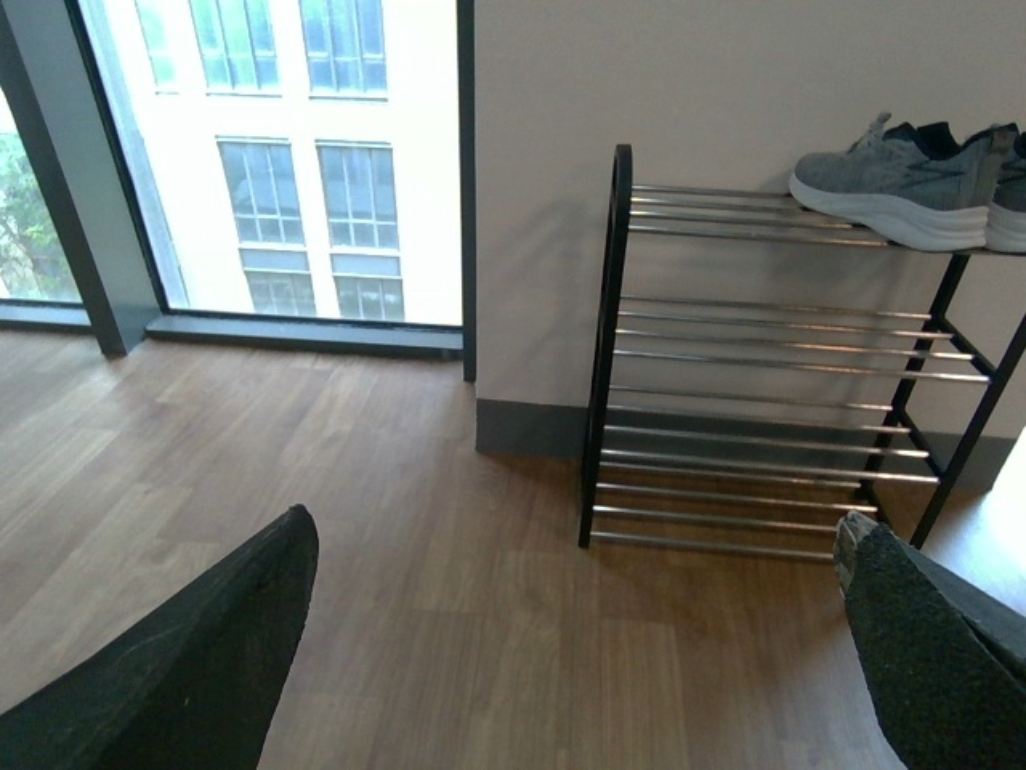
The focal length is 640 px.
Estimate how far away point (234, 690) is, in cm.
7.7
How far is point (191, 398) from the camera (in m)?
1.233
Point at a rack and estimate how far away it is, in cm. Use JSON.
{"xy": [605, 347], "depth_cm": 79.7}
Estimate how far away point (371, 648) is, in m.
0.740
